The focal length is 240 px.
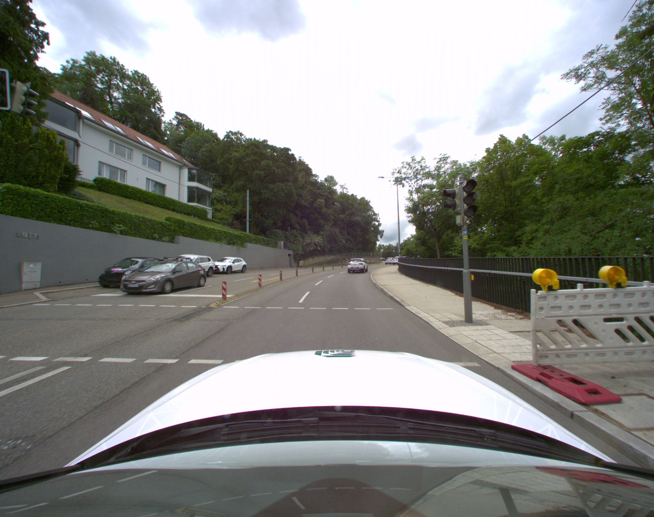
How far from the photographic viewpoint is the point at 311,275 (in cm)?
2350

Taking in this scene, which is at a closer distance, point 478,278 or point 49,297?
point 478,278

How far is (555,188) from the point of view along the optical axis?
11.0 metres

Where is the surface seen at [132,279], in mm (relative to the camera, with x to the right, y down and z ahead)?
(-8415, 924, 10351)

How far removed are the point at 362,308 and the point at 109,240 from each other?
1579cm

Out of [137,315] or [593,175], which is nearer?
[137,315]

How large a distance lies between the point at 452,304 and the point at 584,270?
3313mm

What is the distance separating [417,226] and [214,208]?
36400 mm

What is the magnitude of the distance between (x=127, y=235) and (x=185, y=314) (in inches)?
537

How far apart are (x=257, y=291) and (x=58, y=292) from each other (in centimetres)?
834

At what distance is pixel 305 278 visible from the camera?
19625 mm

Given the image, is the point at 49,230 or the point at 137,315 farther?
the point at 49,230

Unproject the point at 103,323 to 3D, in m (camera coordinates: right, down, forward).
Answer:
(-5.46, 1.57, 5.87)

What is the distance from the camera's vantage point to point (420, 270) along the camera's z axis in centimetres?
1433

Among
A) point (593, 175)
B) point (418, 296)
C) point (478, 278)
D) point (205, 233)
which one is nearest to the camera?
point (478, 278)

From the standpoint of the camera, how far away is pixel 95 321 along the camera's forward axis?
19.5ft

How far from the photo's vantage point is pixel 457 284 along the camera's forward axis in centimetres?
975

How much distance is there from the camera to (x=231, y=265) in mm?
23035

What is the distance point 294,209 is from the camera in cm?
5097

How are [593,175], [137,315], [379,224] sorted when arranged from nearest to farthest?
[137,315] < [593,175] < [379,224]

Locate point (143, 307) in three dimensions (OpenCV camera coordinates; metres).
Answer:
(-5.89, 1.56, 7.67)

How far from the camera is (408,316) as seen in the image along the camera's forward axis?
6.48 metres

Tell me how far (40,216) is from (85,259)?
8.44 ft
